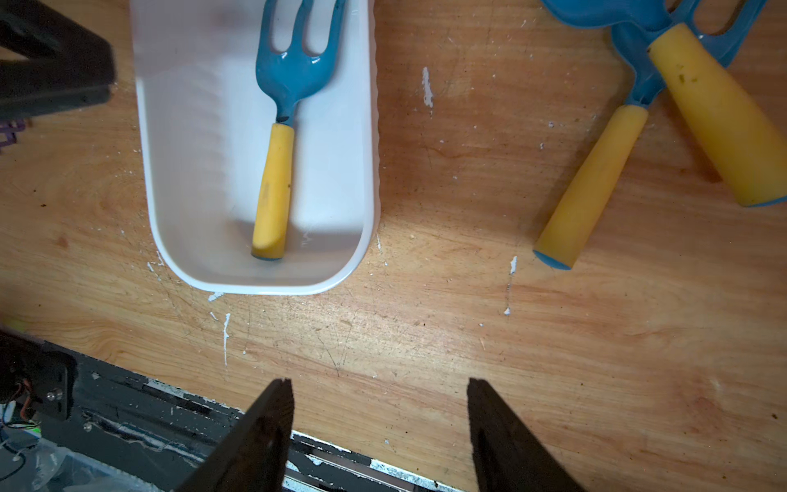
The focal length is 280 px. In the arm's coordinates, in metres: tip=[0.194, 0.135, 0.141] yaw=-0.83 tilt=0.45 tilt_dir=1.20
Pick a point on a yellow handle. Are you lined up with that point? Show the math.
Yellow handle: at (561, 241)
Going straight down, the gripper lands at: (421, 297)
Error right in the picture ≈ 0.092 m
Error up in the picture ≈ 0.044 m
Picture right, in the arm's axes = (cos(yaw), sin(yaw)) = (cos(-0.83), sin(-0.83)) = (0.675, -0.738)
Picture up, in the arm's axes = (-sin(yaw), cos(yaw)) = (0.738, 0.675)
Move = error right × picture right + error up × picture up = 0.092 × (0.675, -0.738) + 0.044 × (0.738, 0.675) = (0.095, -0.038) m
Goal = tip + move = (0.194, 0.135) + (0.095, -0.038) = (0.289, 0.097) m
Length of the move = √(0.095² + (-0.038)²) = 0.102 m
Lined up (within 0.02 m)? 0.102 ≥ 0.02, so no
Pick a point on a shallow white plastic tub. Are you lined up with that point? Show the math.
Shallow white plastic tub: at (206, 110)
Going straight down, the gripper lands at: (421, 297)
Error right in the picture ≈ -0.183 m
Error up in the picture ≈ 0.145 m
Picture right, in the arm's axes = (cos(yaw), sin(yaw)) = (cos(-0.83), sin(-0.83)) = (0.675, -0.738)
Picture up, in the arm's axes = (-sin(yaw), cos(yaw)) = (0.738, 0.675)
Move = error right × picture right + error up × picture up = -0.183 × (0.675, -0.738) + 0.145 × (0.738, 0.675) = (-0.017, 0.233) m
Goal = tip + move = (0.194, 0.135) + (-0.017, 0.233) = (0.177, 0.368) m
Length of the move = √((-0.017)² + 0.233²) = 0.234 m
Lined up (within 0.02 m)? 0.234 ≥ 0.02, so no
